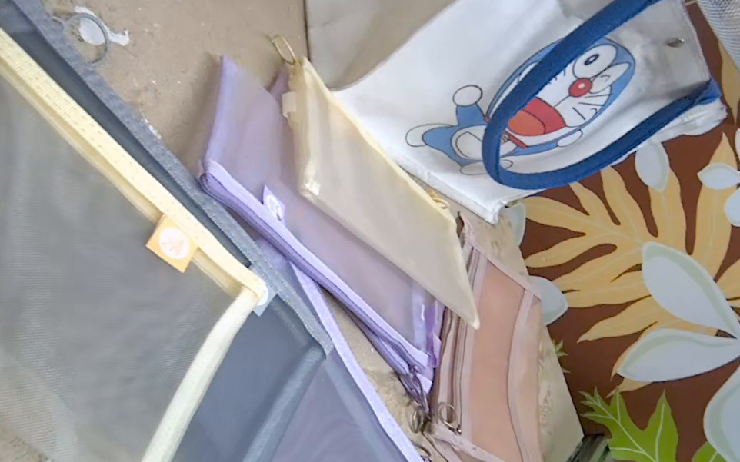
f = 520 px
Measured from the camera, the canvas bag at (461,27) is 383 mm away.
The 3D distance between point (712,137) and the canvas bag at (461,27) comes to 422 mm.
Point (389,320) has a depth from the camera of 366 mm.
The direct distance between point (558,151) and point (544,401) works out to 256 mm.
The distance from the camera to point (558,151) is 512 mm.
Relative to the camera, point (544,401) sits at a depth of 581 mm.
Comparing point (68,311) with point (712,137), the nearer to the camera is point (68,311).
